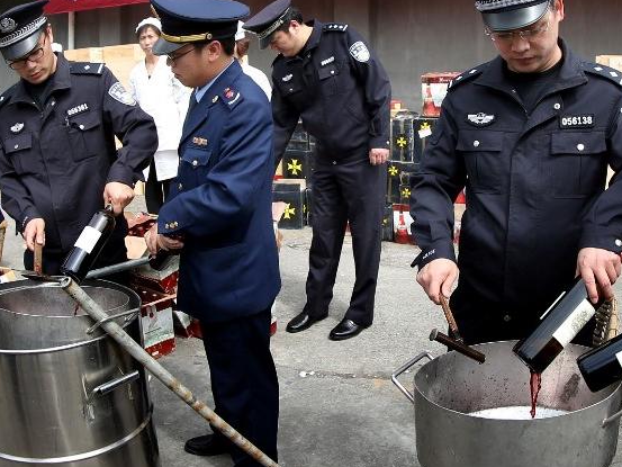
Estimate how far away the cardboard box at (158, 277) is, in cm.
471.9
